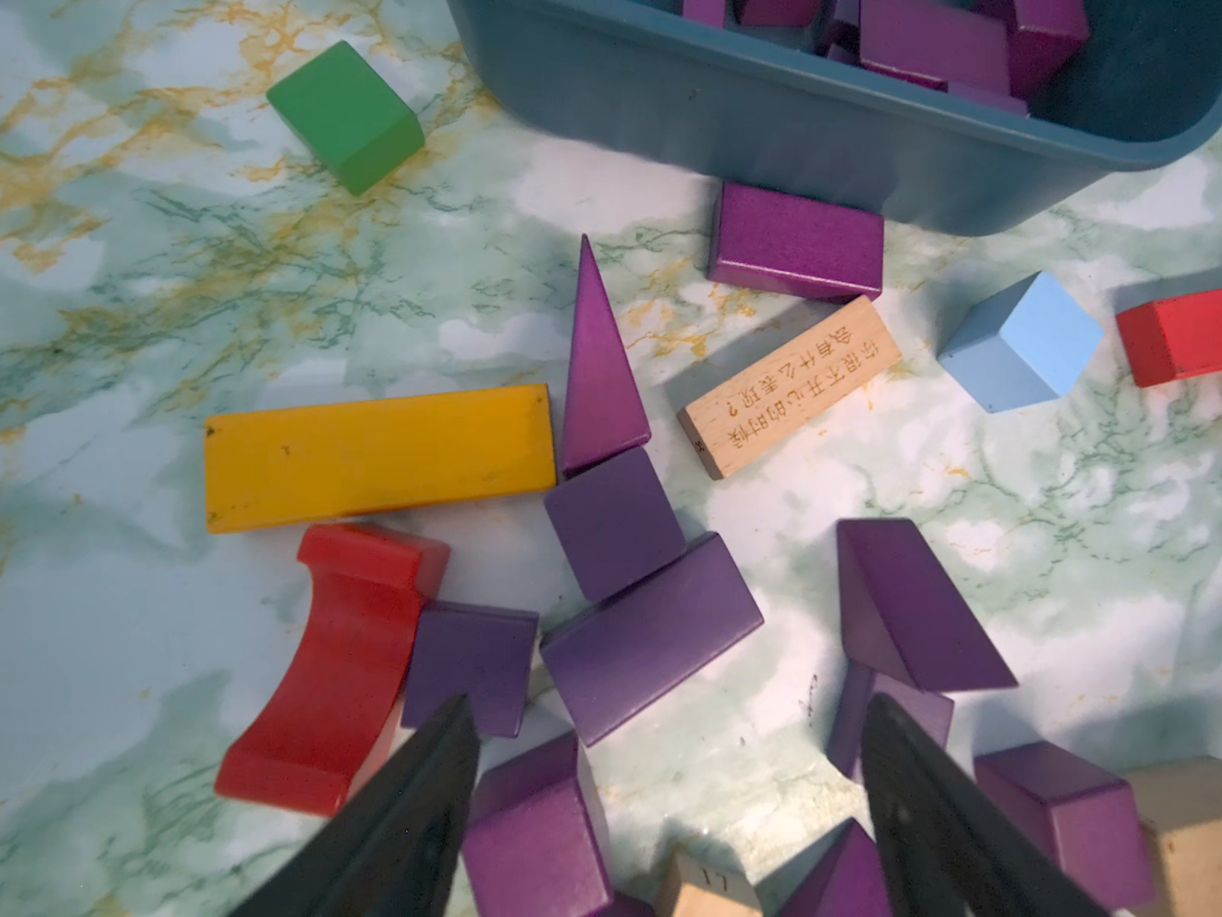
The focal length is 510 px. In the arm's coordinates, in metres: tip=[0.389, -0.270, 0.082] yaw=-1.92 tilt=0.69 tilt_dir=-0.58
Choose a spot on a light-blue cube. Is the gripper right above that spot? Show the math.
Light-blue cube: pixel (1021, 341)
Spot straight below the gripper: (624, 658)
Error right in the picture ≈ 0.126 m
Error up in the picture ≈ 0.090 m
Picture right, in the arm's axes = (cos(yaw), sin(yaw)) = (cos(-1.92), sin(-1.92)) = (-0.342, -0.940)
Picture up, in the arm's axes = (-sin(yaw), cos(yaw)) = (0.940, -0.342)
Move = error right × picture right + error up × picture up = 0.126 × (-0.342, -0.940) + 0.090 × (0.940, -0.342) = (0.042, -0.149) m
New position = tip + move = (0.389, -0.270) + (0.042, -0.149) = (0.431, -0.419) m
Distance to move = √(0.042² + (-0.149)²) = 0.155 m
Lined up (within 0.02 m)? 0.155 ≥ 0.02, so no
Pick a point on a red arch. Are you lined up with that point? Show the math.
Red arch: pixel (331, 675)
Spot straight below the gripper: (624, 658)
Error right in the picture ≈ -0.077 m
Error up in the picture ≈ -0.001 m
Picture right, in the arm's axes = (cos(yaw), sin(yaw)) = (cos(-1.92), sin(-1.92)) = (-0.342, -0.940)
Picture up, in the arm's axes = (-sin(yaw), cos(yaw)) = (0.940, -0.342)
Move = error right × picture right + error up × picture up = -0.077 × (-0.342, -0.940) + (-0.001) × (0.940, -0.342) = (0.025, 0.073) m
New position = tip + move = (0.389, -0.270) + (0.025, 0.073) = (0.414, -0.197) m
Distance to move = √(0.025² + 0.073²) = 0.077 m
Lined up (within 0.02 m)? 0.077 ≥ 0.02, so no
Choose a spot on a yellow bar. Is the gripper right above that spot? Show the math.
Yellow bar: pixel (379, 456)
Spot straight below the gripper: (624, 658)
Error right in the picture ≈ -0.069 m
Error up in the picture ≈ 0.053 m
Picture right, in the arm's axes = (cos(yaw), sin(yaw)) = (cos(-1.92), sin(-1.92)) = (-0.342, -0.940)
Picture up, in the arm's axes = (-sin(yaw), cos(yaw)) = (0.940, -0.342)
Move = error right × picture right + error up × picture up = -0.069 × (-0.342, -0.940) + 0.053 × (0.940, -0.342) = (0.073, 0.047) m
New position = tip + move = (0.389, -0.270) + (0.073, 0.047) = (0.462, -0.223) m
Distance to move = √(0.073² + 0.047²) = 0.087 m
Lined up (within 0.02 m)? 0.087 ≥ 0.02, so no
